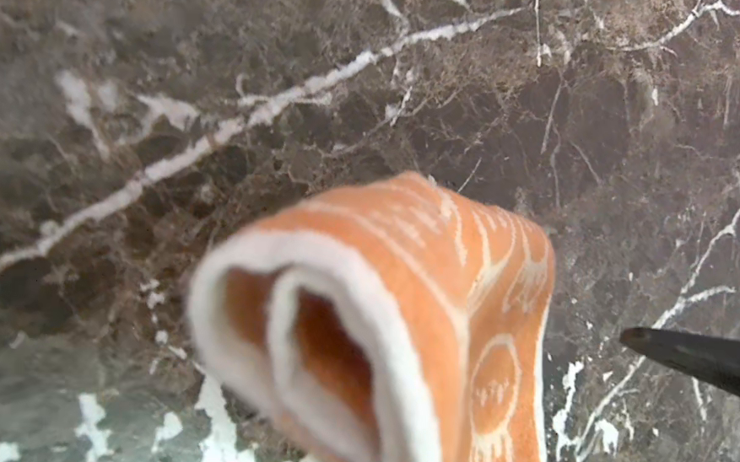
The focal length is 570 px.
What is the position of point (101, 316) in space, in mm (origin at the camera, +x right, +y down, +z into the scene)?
(-85, 23, 192)

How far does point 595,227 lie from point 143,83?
0.884 feet

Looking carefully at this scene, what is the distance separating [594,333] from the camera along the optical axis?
0.352 m

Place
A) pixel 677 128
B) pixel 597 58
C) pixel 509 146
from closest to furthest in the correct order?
pixel 509 146
pixel 597 58
pixel 677 128

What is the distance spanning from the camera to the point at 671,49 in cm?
39.2

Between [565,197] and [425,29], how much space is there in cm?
13.2

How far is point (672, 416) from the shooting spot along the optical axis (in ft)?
1.345

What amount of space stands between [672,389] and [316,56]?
33.9 cm

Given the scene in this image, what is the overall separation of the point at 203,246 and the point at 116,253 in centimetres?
2.8

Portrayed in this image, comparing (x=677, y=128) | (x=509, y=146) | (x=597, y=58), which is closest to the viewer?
(x=509, y=146)

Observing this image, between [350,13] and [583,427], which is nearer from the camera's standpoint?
[350,13]

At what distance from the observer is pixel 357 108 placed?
0.240 meters

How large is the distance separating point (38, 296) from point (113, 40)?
0.254ft

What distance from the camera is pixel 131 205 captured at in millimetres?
193

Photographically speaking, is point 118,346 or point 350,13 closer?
point 118,346

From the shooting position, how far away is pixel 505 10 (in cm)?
29.0

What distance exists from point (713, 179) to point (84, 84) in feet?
1.460

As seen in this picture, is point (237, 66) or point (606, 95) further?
point (606, 95)

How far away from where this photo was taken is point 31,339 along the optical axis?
0.597ft

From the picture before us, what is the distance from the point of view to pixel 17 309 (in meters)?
0.179

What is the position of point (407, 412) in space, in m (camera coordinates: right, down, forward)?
(0.004, 0.018, 0.067)

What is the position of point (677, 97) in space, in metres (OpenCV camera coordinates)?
(0.228, -0.093, 0.400)

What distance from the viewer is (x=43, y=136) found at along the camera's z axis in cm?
17.7
